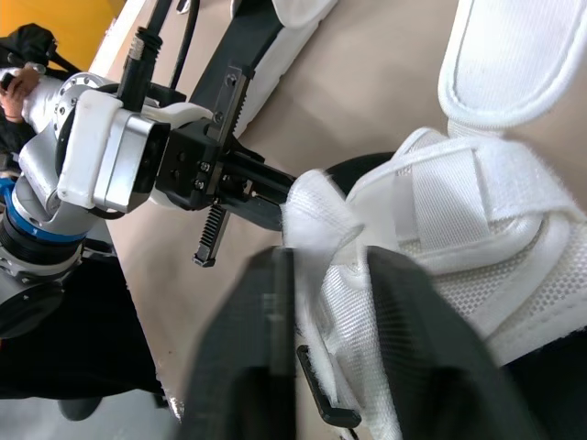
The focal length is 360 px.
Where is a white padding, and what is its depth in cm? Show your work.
Position in the image: (96, 107)
Opposite edges: (71, 204), (102, 93)
Apparent size = sqrt((102 - 71)^2 + (204 - 93)^2) = 115 px
Actual size: about 4.6 cm
Depth = focal length * actual size / apparent size = 360 * 4.6 / 115 = 14.4 cm
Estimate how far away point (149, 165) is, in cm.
16.3
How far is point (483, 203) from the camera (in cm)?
10.7
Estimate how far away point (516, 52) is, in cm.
12.4
